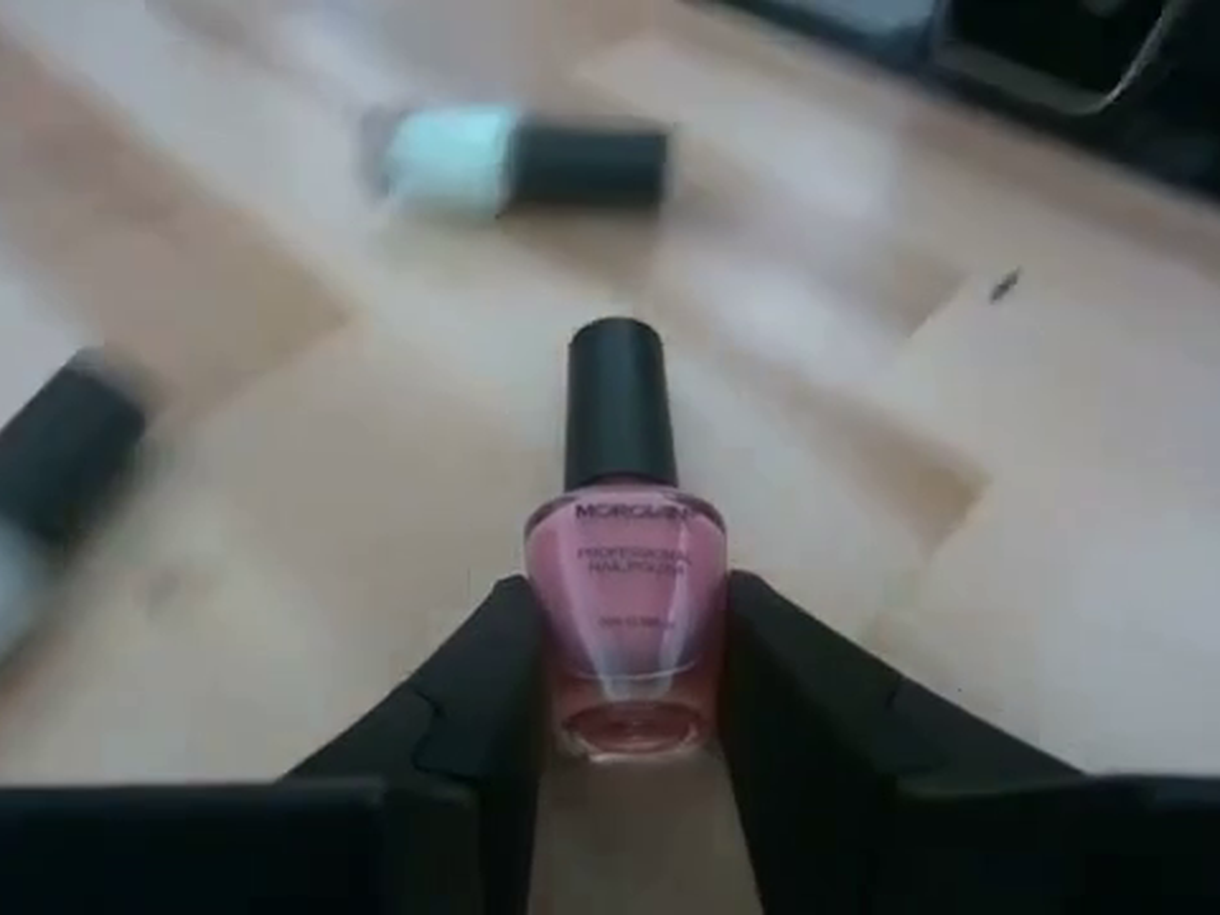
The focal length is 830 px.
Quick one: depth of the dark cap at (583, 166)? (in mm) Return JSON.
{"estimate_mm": 159}
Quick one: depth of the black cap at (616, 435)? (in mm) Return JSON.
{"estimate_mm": 111}
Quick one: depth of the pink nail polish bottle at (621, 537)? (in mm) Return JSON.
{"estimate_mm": 98}
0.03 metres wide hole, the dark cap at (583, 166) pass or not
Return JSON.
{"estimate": true}
